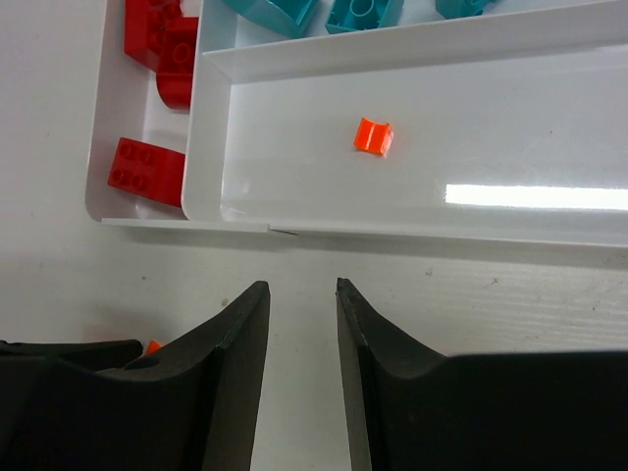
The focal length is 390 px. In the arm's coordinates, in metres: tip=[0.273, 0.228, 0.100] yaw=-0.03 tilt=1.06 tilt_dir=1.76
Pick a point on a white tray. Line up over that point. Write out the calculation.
White tray: at (506, 105)
Going straight down, the gripper lands at: (357, 289)
Gap right in the picture ≈ 0.083 m
Gap up in the picture ≈ 0.093 m
Picture right, in the arm's axes = (cos(yaw), sin(yaw)) = (cos(-0.03), sin(-0.03)) = (1.000, -0.030)
Picture up, in the arm's axes = (-sin(yaw), cos(yaw)) = (0.030, 1.000)
Move = gap right × picture right + gap up × picture up = 0.083 × (1.000, -0.030) + 0.093 × (0.030, 1.000) = (0.086, 0.091) m
New position = tip + move = (0.273, 0.228) + (0.086, 0.091) = (0.359, 0.319) m
Distance to move = √(0.086² + 0.091²) = 0.125 m
Lined up already (within 0.02 m)? 0.125 ≥ 0.02, so no
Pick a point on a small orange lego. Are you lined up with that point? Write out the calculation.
Small orange lego: at (374, 137)
Going straight down, the gripper lands at: (357, 289)
Gap right in the picture ≈ 0.016 m
Gap up in the picture ≈ 0.083 m
Picture right, in the arm's axes = (cos(yaw), sin(yaw)) = (cos(-0.03), sin(-0.03)) = (1.000, -0.030)
Picture up, in the arm's axes = (-sin(yaw), cos(yaw)) = (0.030, 1.000)
Move = gap right × picture right + gap up × picture up = 0.016 × (1.000, -0.030) + 0.083 × (0.030, 1.000) = (0.018, 0.083) m
New position = tip + move = (0.273, 0.228) + (0.018, 0.083) = (0.291, 0.311) m
Distance to move = √(0.018² + 0.083²) = 0.085 m
Lined up (within 0.02 m)? 0.085 ≥ 0.02, so no
